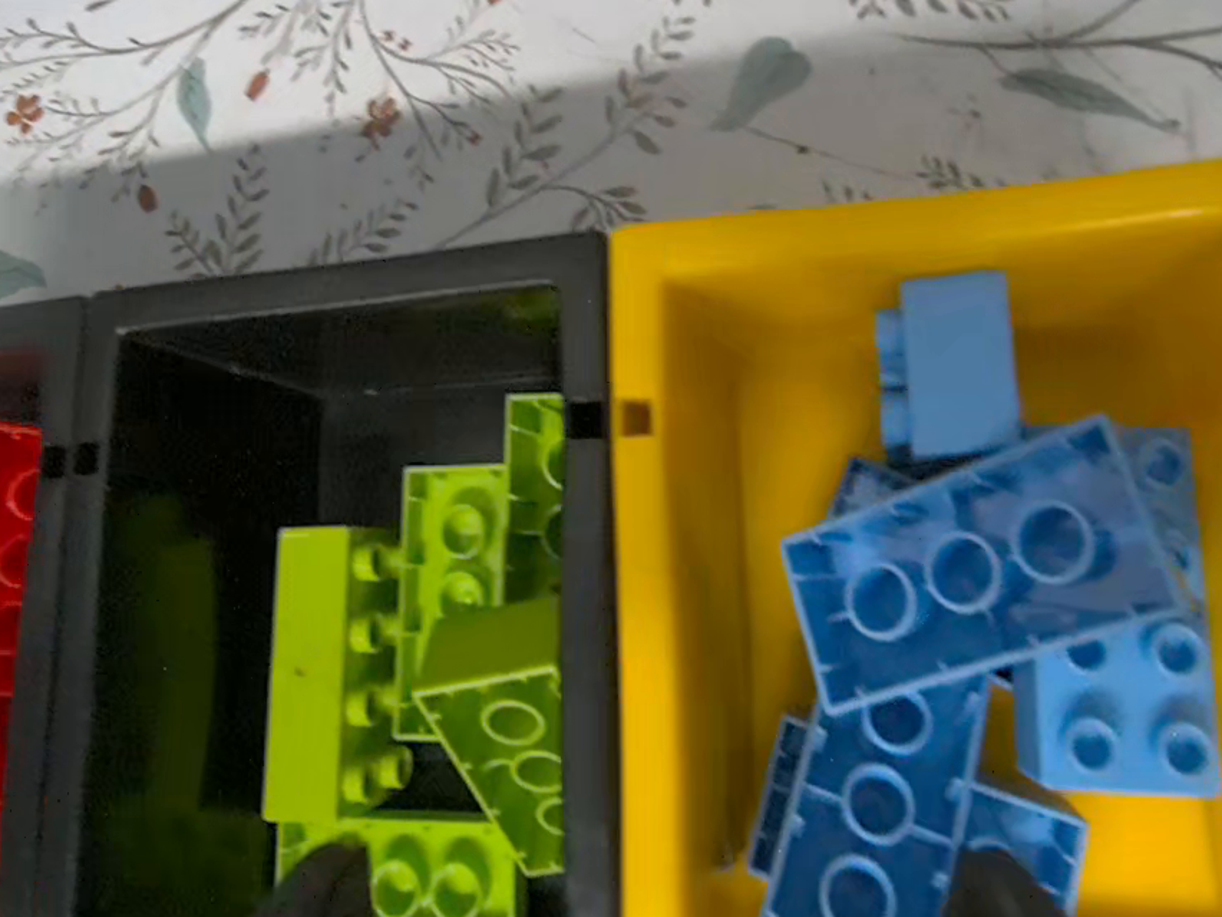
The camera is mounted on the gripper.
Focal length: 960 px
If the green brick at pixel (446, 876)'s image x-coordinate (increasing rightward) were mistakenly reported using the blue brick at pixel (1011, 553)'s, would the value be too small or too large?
Too large.
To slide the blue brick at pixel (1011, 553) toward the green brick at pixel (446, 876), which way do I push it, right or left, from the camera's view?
Left.
